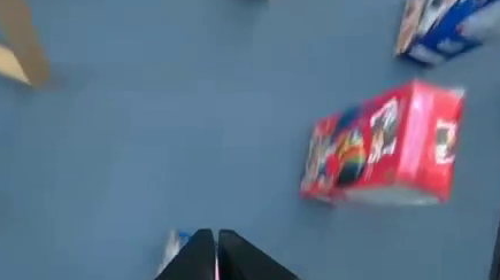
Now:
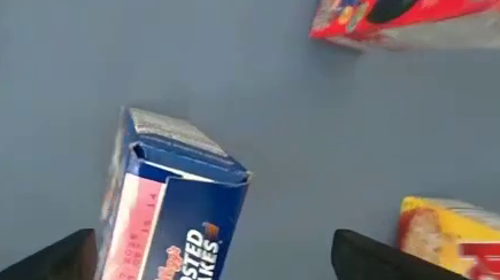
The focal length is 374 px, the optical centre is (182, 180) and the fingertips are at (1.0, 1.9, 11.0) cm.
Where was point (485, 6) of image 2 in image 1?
[393, 183]
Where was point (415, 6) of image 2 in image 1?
[360, 179]
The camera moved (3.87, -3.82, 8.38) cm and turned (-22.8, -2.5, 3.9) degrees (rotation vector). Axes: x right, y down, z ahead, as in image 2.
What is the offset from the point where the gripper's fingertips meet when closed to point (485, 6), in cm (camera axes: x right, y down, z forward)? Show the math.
In image 1: (393, 183)
Lens distortion: small
With the camera's turn undone = (393, 183) rotated by (22.8, 2.5, -3.9) degrees = (430, 7)
Shift in x = 430 - 485 = -55 px
Pixels from centre = 430 - 182 = 248 px
Depth = (focal length × move right - pixels from centre × move ahead) / shift = (374 × 3.87 - 248 × 8.38) / (-55) = (1447.38 - 2078.24) / (-55) = -630.86 / (-55) = 11.5 cm
Right of the camera ≈ 9.5 cm
Down from the camera ≈ -5.4 cm
From the fingertips = (right, down, depth) - fingertips = (9.5, -5.4, 11.5) - (1.0, 1.9, 11.0) = (8.5, -7.3, 0.5) cm
Between the fingers? no
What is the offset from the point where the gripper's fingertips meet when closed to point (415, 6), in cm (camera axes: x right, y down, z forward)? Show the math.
In image 1: (360, 179)
Lens distortion: small
With the camera's turn undone = (360, 179) rotated by (22.8, 2.5, -3.9) degrees = (393, 5)
Shift in x = 393 - 415 = -22 px
Pixels from centre = 393 - 182 = 211 px
Depth = (focal length × move right - pixels from centre × move ahead) / shift = (374 × 3.87 - 211 × 8.38) / (-22) = (1447.38 - 1768.18) / (-22) = -320.8 / (-22) = 14.6 cm
Right of the camera ≈ 9.3 cm
Down from the camera ≈ -6.9 cm
From the fingertips = (right, down, depth) - fingertips = (9.3, -6.9, 14.6) - (1.0, 1.9, 11.0) = (8.3, -8.8, 3.6) cm
Between the fingers? no
